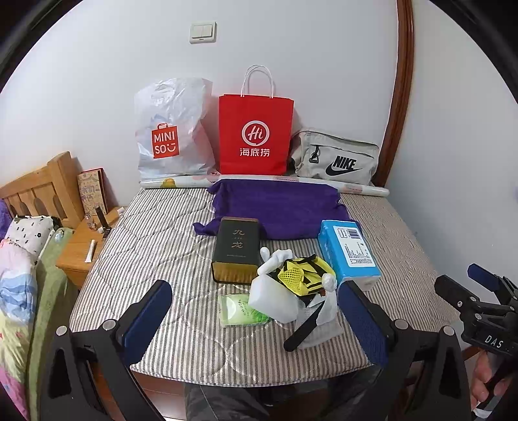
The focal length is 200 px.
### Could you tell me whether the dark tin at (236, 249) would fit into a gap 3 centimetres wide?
no

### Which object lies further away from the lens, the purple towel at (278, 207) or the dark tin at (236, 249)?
the purple towel

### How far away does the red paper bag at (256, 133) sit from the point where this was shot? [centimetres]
57.2 centimetres

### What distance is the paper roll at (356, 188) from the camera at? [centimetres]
63.2 centimetres

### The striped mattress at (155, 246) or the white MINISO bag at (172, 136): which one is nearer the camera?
the striped mattress

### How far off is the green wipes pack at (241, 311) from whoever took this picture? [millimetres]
283 millimetres

